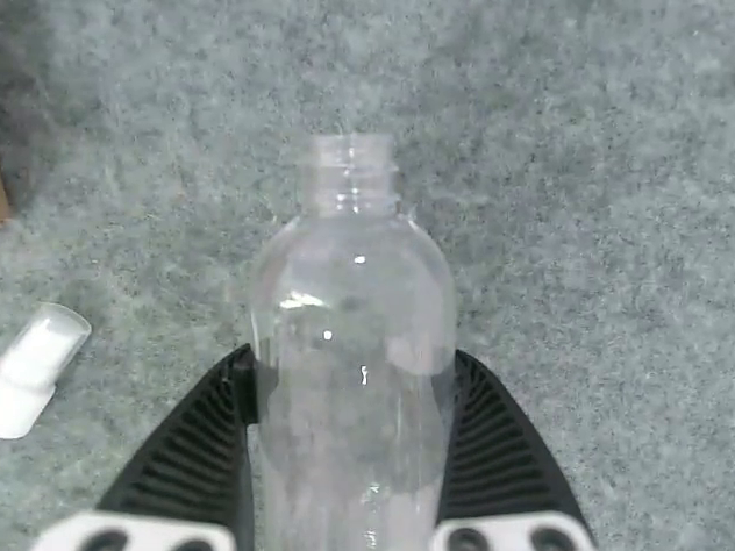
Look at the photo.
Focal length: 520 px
- depth from camera for point 191,441
Report lengths in centimeters.
= 9.7
- Length of the straight line joining point 111,249 and point 191,441? Report lengths in centimeters.
= 11.2
- I want the one farther from the camera, point 650,441 or point 111,249.
= point 650,441
- What's the range from the camera to point 433,122? Report lengths in centimeters.
= 18.9
- How far is point 62,108 from where the picture was taken? Report lengths in centimeters.
= 17.7
- Tell me how far into the scene point 665,227 sits, measured from the camera. Report lengths in centimeters.
= 20.2
- Find the distance between point 399,61 and the camera. Report lengths in centimeters.
= 18.5
- Please give distance of point 665,227 from point 433,122. Report lengths in centimeters.
= 10.0
